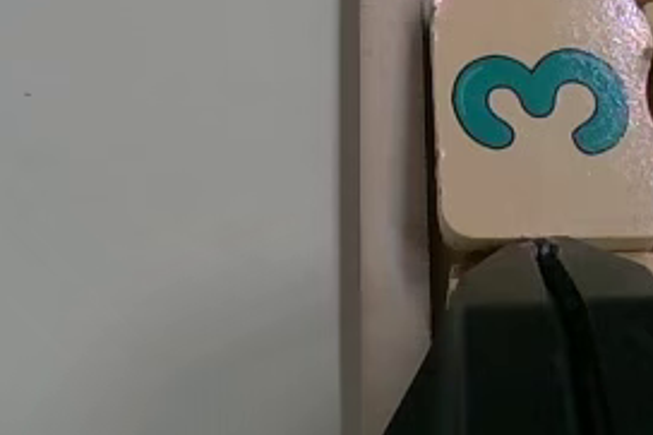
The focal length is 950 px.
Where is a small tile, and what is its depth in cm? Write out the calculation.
Position in the image: (553, 150)
Edge pixels: (435, 114), (649, 114)
Size in pixels = 649 - 435 = 214 px
Actual size: about 2.6 cm
Distance from the camera = focal length * actual size / size in pixels = 950 * 2.6 / 214 = 11.5 cm
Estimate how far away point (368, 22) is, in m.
0.122
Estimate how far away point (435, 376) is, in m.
0.073
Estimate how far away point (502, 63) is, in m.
0.117
